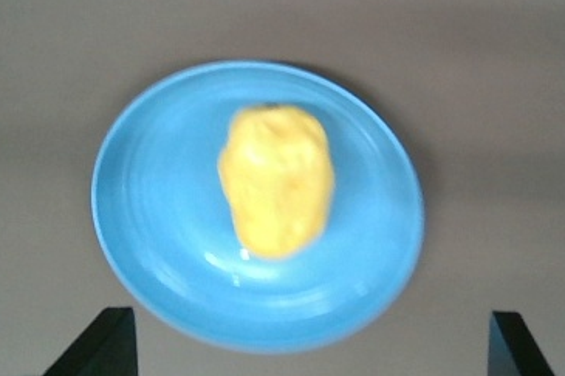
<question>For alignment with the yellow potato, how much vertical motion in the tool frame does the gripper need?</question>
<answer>0.7 cm up</answer>
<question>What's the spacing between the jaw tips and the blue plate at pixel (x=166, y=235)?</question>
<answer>24.9 cm</answer>
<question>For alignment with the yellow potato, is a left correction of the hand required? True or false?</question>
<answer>true</answer>
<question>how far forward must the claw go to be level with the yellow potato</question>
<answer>15.4 cm</answer>
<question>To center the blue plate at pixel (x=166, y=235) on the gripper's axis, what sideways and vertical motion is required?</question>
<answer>11.1 cm left, 4.9 cm down</answer>
